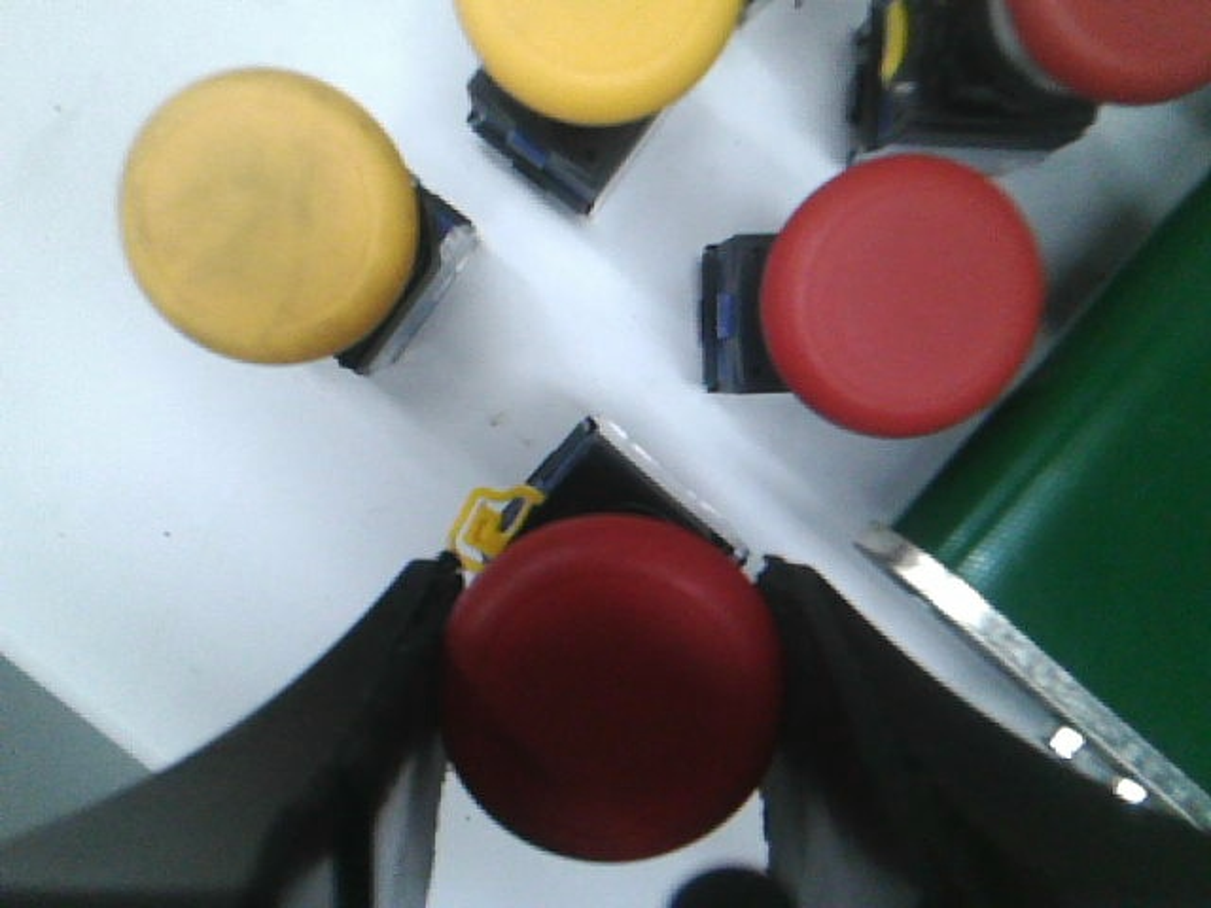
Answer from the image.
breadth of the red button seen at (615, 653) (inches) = 1.5
